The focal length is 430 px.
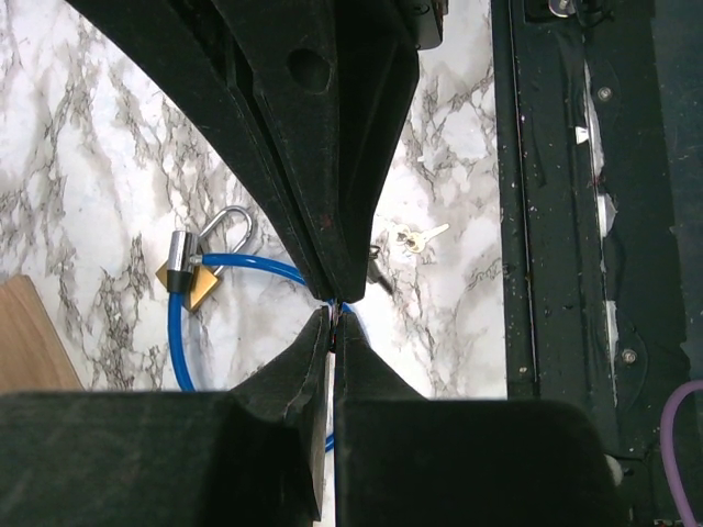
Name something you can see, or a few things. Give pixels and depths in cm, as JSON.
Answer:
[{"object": "brass padlock", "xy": [201, 288], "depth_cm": 43.2}, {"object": "key", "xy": [335, 313], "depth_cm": 13.9}]

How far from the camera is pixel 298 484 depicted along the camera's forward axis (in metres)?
0.062

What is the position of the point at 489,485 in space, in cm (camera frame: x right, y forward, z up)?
(0.9, 3.0, -1.5)

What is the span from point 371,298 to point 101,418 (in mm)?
385

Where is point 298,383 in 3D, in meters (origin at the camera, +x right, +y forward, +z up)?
(-0.011, 0.086, -0.023)

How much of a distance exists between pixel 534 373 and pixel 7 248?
0.587 m

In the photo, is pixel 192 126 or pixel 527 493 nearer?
pixel 527 493

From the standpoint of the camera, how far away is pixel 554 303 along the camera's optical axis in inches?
15.36

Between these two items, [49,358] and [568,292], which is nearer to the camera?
[568,292]

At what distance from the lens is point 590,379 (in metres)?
0.377

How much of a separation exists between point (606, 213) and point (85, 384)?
55.2 cm

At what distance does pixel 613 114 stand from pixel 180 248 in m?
0.426

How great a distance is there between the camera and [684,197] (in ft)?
1.239

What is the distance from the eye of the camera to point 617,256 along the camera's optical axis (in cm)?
38.2

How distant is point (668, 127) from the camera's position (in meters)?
0.385

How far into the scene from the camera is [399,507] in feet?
0.096

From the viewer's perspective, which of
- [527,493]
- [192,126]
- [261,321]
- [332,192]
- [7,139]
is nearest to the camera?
[527,493]

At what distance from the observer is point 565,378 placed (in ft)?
1.253
